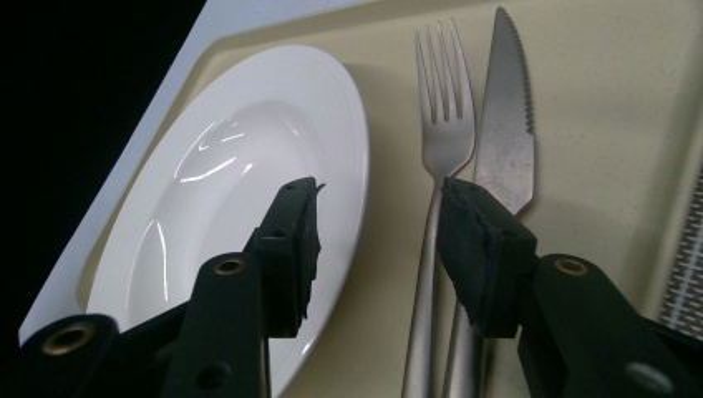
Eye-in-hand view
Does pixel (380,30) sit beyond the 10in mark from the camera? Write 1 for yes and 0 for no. 0
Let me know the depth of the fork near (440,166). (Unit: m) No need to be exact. The camera is 0.15m from the fork near (440,166).
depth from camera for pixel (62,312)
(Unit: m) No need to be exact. That's 0.34m.
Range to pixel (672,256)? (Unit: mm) It's about 87mm away.
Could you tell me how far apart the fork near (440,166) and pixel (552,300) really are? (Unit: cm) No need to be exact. About 9cm apart.
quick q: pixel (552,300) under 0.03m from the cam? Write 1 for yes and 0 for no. 0
